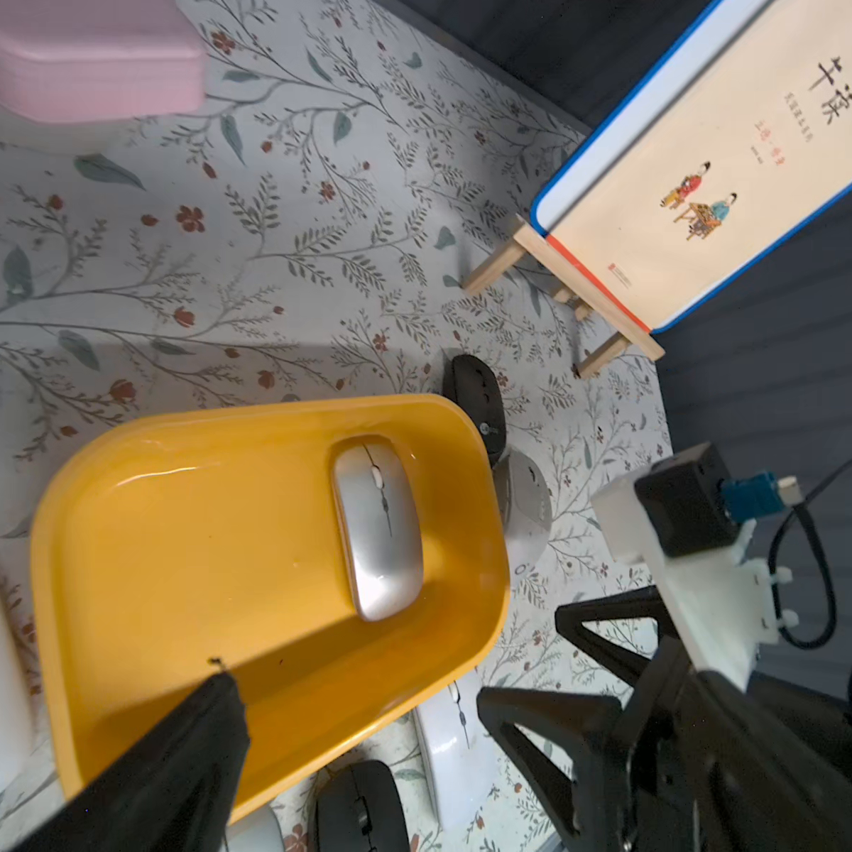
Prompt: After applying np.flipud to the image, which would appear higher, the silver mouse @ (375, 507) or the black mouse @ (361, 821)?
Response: the black mouse

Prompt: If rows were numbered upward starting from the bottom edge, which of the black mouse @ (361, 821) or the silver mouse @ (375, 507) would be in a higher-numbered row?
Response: the silver mouse

